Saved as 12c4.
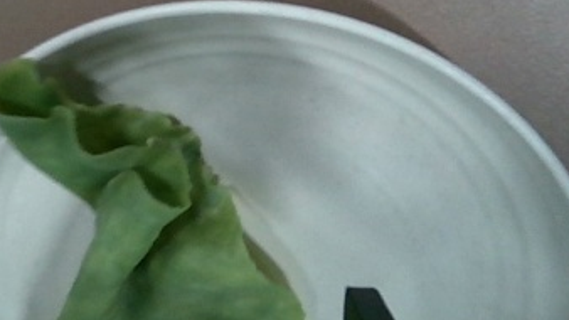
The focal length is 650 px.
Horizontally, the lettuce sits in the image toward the left.
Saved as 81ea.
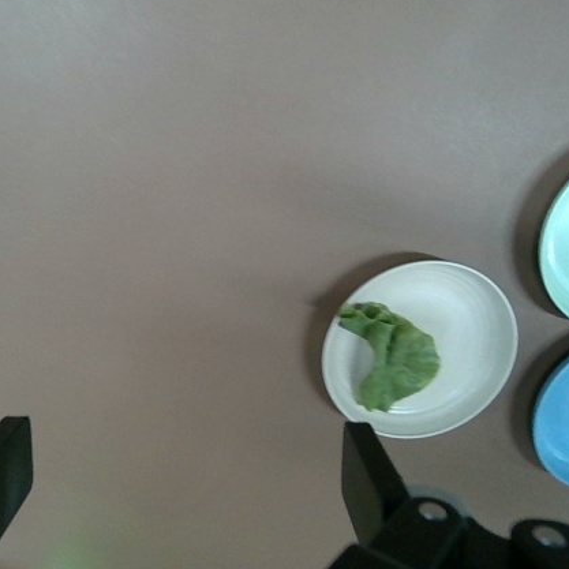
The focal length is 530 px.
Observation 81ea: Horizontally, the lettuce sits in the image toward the right.
